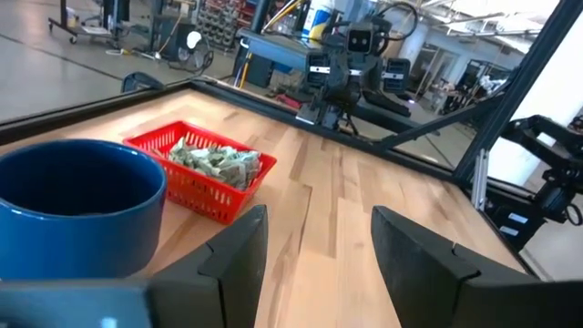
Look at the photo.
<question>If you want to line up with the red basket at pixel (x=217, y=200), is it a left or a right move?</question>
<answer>Looks like left.</answer>
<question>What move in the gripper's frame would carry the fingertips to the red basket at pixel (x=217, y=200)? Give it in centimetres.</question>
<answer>Move the gripper 10.0 centimetres to the left, 9.9 centimetres down and 21.2 centimetres forward.</answer>
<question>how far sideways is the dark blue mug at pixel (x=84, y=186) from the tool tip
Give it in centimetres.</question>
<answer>Looks like 19.5 centimetres to the left.</answer>
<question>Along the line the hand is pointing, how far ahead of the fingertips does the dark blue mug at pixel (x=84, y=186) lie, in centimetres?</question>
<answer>It's 13.9 centimetres.</answer>
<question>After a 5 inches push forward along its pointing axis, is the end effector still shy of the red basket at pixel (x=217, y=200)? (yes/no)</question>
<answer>Yes</answer>
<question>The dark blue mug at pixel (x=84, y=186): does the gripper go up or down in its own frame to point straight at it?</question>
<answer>Move the gripper down.</answer>
